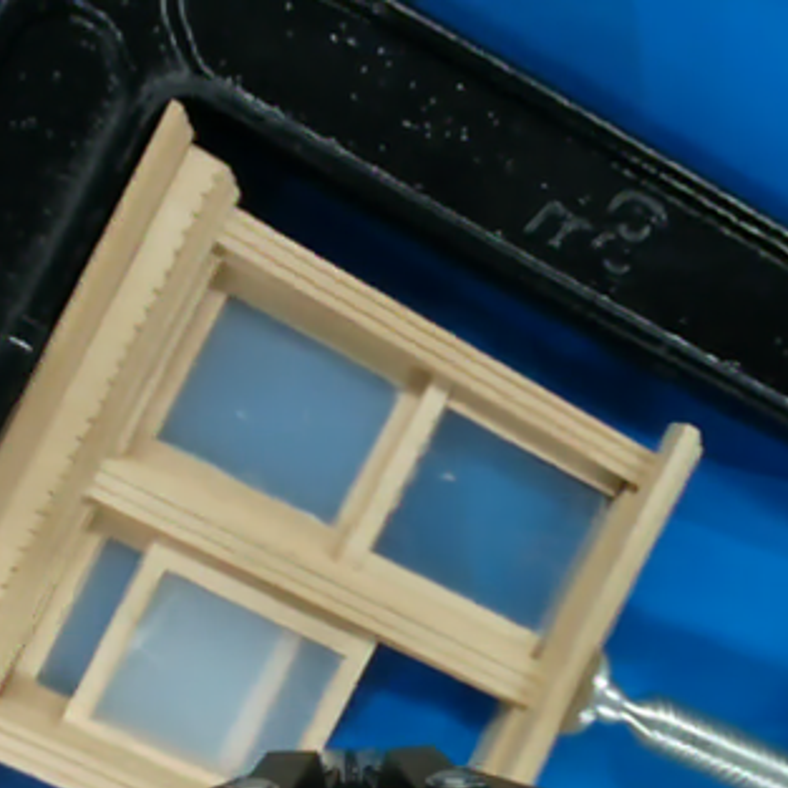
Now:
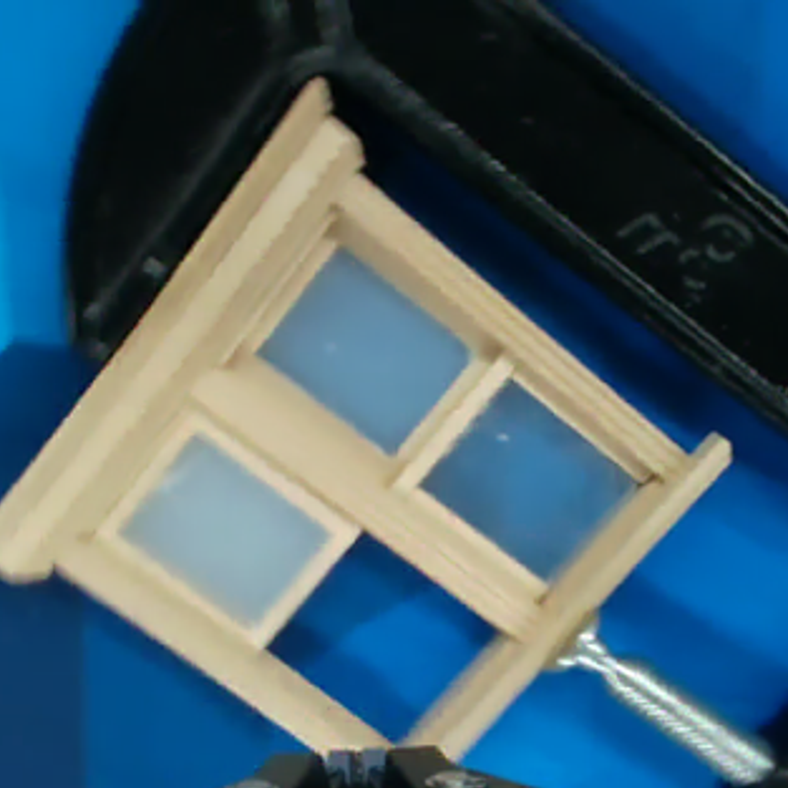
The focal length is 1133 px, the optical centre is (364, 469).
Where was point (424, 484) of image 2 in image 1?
[376, 547]
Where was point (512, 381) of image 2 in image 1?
[449, 409]
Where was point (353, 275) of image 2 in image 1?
[251, 325]
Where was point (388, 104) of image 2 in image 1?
[255, 121]
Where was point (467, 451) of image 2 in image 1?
[416, 500]
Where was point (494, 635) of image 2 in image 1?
[495, 708]
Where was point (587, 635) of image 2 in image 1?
[600, 680]
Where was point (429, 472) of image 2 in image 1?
[379, 532]
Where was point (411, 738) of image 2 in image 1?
out of view
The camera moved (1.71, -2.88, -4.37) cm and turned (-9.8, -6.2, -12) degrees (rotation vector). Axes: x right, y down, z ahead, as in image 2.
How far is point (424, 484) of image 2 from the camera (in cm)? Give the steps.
Match in image 1: (376, 547)
Lens distortion: small
With the camera's turn undone = (376, 547) rotated by (9.8, 6.2, 12) degrees = (503, 368)
Shift in y = 368 − 484 = -116 px
Pixels from centre = 368 − 469 = -101 px
Depth = (focal length × move down − pixels from centre × move ahead) / shift = (1133 × (-2.88) − (-101) × (-4.37)) / (-116) = (-3263.04 − 441.37) / (-116) = -3704.41 / (-116) = 31.9 cm
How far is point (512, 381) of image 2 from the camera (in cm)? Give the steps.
Match in image 1: (449, 409)
Lens distortion: small
With the camera's turn undone = (449, 409) rotated by (9.8, 6.2, 12) degrees = (608, 243)
Shift in y = 243 − 381 = -138 px
Pixels from centre = 243 − 469 = -226 px
Depth = (focal length × move down − pixels from centre × move ahead) / shift = (1133 × (-2.88) − (-226) × (-4.37)) / (-138) = (-3263.04 − 987.62) / (-138) = -4250.66 / (-138) = 30.8 cm
